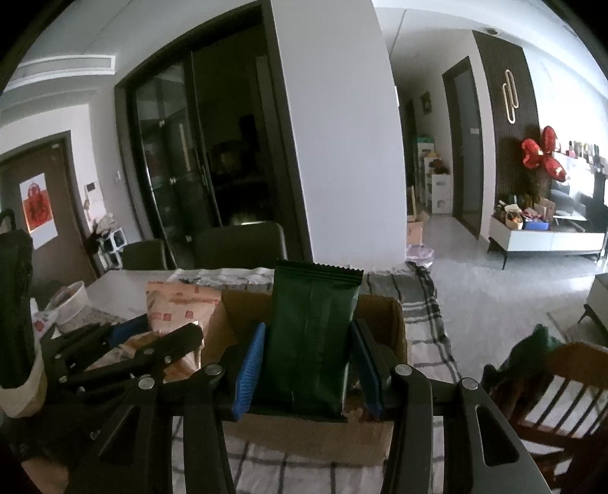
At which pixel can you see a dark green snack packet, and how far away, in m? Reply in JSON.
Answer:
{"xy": [312, 338], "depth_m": 0.109}

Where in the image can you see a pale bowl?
(70, 304)

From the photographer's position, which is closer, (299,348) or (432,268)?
(299,348)

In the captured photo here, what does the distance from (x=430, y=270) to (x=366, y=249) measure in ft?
2.663

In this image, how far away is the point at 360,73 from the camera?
930 mm

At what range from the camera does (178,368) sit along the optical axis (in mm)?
136

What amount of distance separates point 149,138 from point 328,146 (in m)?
1.502

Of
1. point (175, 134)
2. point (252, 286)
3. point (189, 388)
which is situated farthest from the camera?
point (175, 134)

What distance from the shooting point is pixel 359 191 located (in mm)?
1255

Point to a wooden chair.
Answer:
(547, 387)

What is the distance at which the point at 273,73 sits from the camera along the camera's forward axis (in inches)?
39.31

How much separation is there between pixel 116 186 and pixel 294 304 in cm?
239.2

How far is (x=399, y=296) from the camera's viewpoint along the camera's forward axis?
0.469m

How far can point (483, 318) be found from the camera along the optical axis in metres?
1.200

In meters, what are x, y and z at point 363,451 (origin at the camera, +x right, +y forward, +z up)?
(0.050, 0.155, -0.169)

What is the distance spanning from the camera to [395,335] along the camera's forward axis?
230 mm

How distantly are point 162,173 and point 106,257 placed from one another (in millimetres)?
1073

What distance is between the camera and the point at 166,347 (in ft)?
0.372

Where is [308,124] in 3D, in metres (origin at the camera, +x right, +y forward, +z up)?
(0.006, 1.124, 0.749)

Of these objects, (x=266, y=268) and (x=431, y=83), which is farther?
(x=431, y=83)
